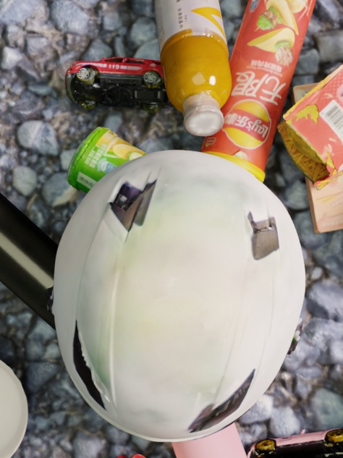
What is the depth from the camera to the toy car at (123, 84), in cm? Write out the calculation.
Edge pixels: (64, 83), (165, 87)
Actual size across the view ~ 10.6 cm
Size in the image = sqrt((165 - 64)**2 + (87 - 83)**2) = 101 px
Focal length ~ 660 px
Distance from the camera = focal length * actual size / size in the image = 660 * 10.6 / 101 = 69.3 cm
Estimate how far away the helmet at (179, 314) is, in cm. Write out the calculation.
Edge pixels: (177, 149), (177, 440)
Actual size across the view ~ 24.2 cm
Size in the image = 440 - 149 = 291 px
Distance from the camera = focal length * actual size / size in the image = 660 * 24.2 / 291 = 54.9 cm
